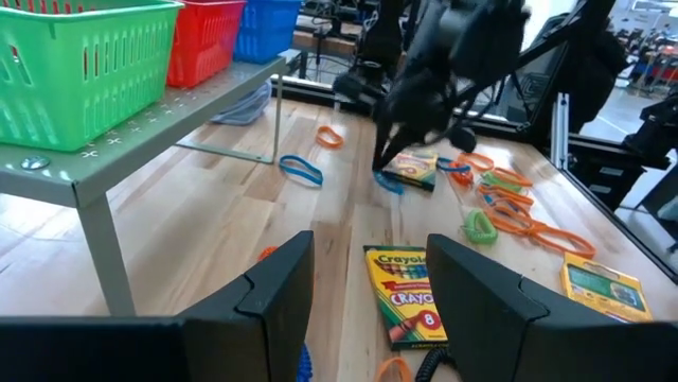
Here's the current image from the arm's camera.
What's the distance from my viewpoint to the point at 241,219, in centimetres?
36 centimetres or so.
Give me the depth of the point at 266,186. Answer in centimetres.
It's about 42 centimetres away.
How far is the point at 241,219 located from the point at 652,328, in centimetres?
The distance is about 35 centimetres.
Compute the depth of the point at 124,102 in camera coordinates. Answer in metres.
0.19 metres from the camera.
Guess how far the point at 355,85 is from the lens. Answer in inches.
Roughly 16 inches from the viewpoint.
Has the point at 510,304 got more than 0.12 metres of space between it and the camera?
no
